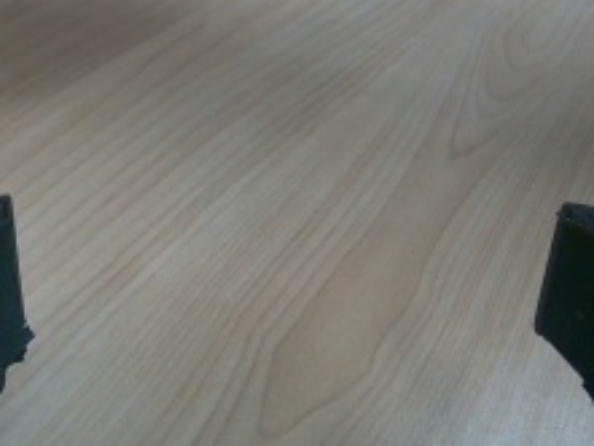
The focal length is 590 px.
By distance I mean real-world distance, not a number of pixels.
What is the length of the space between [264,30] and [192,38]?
0.113 ft

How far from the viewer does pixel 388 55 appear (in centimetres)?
26.4

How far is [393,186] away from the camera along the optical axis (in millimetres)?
203

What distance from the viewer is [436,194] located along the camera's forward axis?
203 mm

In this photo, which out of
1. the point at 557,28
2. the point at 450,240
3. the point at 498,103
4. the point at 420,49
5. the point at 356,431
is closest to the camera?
the point at 356,431

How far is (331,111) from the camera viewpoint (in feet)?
0.749

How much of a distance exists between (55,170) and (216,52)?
96 millimetres

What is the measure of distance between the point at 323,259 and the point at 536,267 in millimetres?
64

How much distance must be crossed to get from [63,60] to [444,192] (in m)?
0.160

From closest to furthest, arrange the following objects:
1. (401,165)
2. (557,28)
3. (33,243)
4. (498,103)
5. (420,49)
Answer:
(33,243) < (401,165) < (498,103) < (420,49) < (557,28)

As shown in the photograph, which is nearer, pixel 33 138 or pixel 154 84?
pixel 33 138

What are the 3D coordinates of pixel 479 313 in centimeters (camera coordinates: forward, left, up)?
(17.0, -5.0, -2.5)

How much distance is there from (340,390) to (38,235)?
9.7 centimetres

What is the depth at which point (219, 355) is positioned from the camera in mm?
149

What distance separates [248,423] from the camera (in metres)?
0.138

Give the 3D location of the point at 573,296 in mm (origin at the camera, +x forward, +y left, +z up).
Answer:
(95, -42, -11)

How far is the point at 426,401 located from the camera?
149mm

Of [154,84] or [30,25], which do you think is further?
[30,25]

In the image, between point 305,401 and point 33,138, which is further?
point 33,138

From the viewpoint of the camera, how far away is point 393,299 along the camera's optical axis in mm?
169

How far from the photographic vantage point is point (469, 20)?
29.7 centimetres

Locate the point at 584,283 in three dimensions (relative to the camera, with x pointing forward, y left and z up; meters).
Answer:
(0.093, -0.042, -0.009)

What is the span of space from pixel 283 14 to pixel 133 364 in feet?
0.642
